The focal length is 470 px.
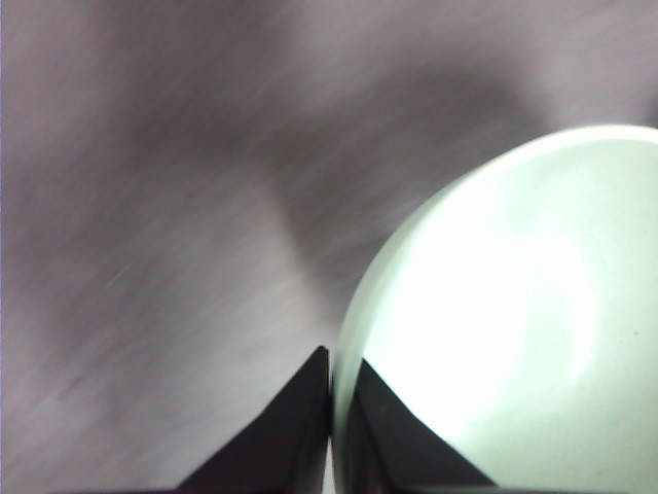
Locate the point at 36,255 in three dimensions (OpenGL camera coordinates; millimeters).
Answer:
(-123, -3, -192)

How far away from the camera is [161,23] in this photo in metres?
0.198

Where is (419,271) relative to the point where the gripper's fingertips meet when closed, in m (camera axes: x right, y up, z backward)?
(0.027, 0.022, -0.032)

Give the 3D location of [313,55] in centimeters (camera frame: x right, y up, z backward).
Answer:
(-1.1, 8.6, -21.0)

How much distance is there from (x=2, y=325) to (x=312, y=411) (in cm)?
16.6

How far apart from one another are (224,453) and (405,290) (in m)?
0.090

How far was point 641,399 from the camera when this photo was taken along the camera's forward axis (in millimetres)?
161

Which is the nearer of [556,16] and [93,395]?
[93,395]

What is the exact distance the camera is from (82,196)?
0.639 feet

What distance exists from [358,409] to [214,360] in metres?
0.132

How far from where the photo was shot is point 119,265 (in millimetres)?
198

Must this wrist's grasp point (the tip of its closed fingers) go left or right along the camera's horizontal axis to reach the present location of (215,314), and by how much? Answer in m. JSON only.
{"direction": "left", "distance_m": 0.055}

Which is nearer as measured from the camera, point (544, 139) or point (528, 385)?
point (544, 139)

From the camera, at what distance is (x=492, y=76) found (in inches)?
8.93

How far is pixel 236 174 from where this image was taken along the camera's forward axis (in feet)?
0.675

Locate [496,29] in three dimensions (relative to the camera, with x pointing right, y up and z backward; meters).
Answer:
(0.077, 0.105, -0.226)

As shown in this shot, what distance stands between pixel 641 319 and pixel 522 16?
6.01 inches

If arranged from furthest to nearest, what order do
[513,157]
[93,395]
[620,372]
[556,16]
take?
1. [556,16]
2. [93,395]
3. [620,372]
4. [513,157]

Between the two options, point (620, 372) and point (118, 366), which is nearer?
point (620, 372)

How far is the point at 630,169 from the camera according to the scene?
0.440ft

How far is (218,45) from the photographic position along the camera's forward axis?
0.202 metres

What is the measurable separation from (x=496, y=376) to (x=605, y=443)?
0.135ft

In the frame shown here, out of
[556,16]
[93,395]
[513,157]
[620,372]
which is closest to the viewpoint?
[513,157]

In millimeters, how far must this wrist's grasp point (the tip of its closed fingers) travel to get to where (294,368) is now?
95

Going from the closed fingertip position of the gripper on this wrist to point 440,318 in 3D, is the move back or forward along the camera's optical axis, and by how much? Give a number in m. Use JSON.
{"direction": "forward", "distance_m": 0.038}

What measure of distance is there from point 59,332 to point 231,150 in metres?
0.105

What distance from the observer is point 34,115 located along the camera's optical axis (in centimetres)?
19.0
